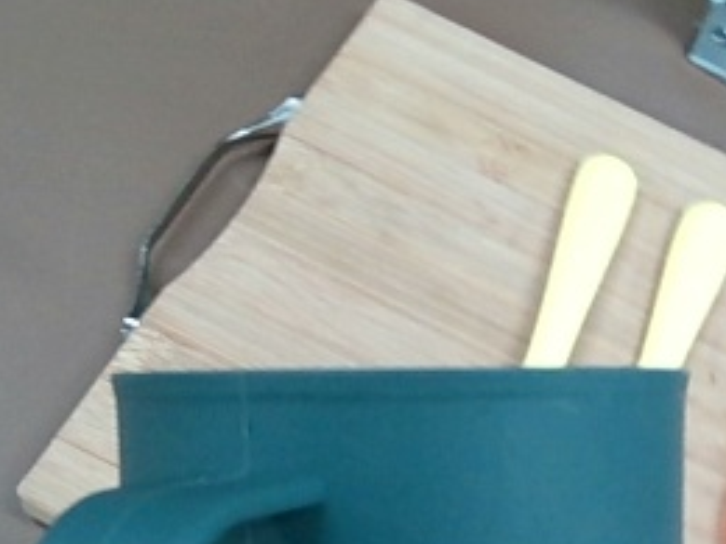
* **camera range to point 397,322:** 35 centimeters
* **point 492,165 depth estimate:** 39 centimeters
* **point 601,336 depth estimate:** 35 centimeters
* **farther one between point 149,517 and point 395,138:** point 395,138
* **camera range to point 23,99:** 41 centimeters
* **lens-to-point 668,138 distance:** 41 centimeters
